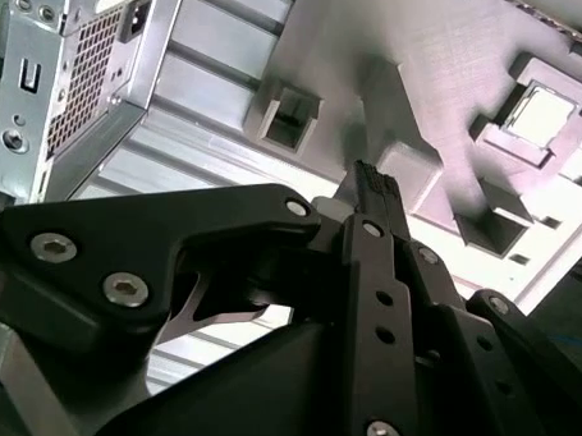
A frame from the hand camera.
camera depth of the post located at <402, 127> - 22 centimeters
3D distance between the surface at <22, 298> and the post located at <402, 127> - 18 centimeters
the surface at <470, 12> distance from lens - 30 centimeters
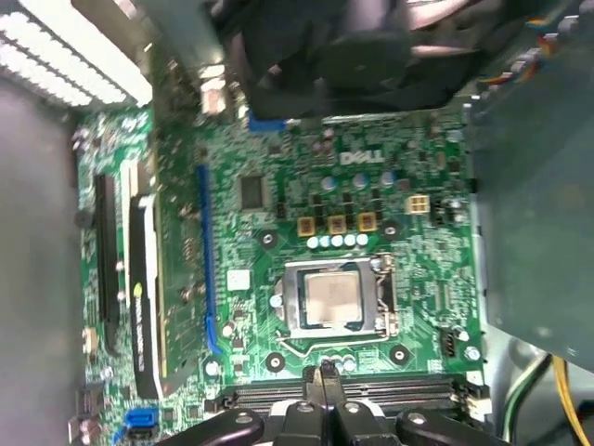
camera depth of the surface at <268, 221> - 23 centimeters
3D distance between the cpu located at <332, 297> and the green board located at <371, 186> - 7 centimeters
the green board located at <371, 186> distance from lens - 23 centimeters
